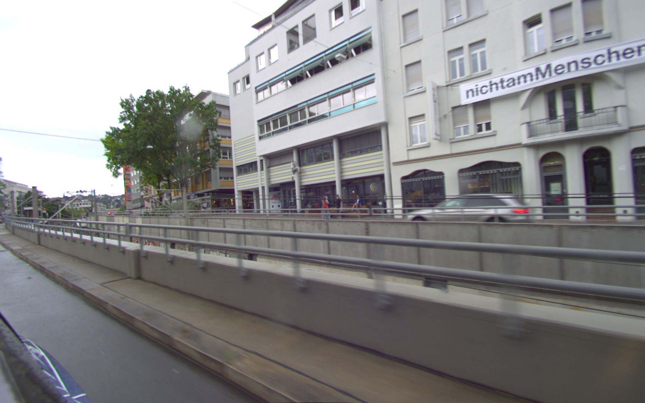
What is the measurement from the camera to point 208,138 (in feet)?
150

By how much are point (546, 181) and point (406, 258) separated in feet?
38.1

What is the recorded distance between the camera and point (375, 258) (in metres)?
12.4

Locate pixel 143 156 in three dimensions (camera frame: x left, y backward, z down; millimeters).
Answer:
(23592, -45449, -5747)

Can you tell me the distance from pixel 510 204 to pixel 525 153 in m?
8.79

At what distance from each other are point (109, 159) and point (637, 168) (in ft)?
210

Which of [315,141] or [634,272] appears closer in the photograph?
[634,272]

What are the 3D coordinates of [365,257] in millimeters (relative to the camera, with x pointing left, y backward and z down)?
(-1808, -12666, 2092)

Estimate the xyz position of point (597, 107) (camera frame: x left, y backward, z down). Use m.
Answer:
(-13.83, -16.54, -4.47)

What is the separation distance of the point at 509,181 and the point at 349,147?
39.2 ft

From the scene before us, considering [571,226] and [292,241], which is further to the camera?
[292,241]

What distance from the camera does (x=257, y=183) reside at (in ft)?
122

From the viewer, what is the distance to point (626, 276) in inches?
309

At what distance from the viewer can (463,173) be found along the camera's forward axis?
20.5m

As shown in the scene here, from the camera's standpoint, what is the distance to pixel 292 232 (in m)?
15.3

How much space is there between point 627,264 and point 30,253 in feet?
55.6

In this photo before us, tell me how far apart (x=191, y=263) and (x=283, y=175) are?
1365 cm

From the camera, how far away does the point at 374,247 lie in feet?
40.6

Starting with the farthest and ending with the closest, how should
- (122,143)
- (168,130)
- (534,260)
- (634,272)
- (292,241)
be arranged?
1. (122,143)
2. (168,130)
3. (292,241)
4. (534,260)
5. (634,272)

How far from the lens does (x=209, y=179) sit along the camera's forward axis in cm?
5611

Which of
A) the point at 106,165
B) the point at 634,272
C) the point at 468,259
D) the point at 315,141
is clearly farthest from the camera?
the point at 106,165

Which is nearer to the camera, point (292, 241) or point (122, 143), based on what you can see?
point (292, 241)

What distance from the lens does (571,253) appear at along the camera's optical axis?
28.0 feet
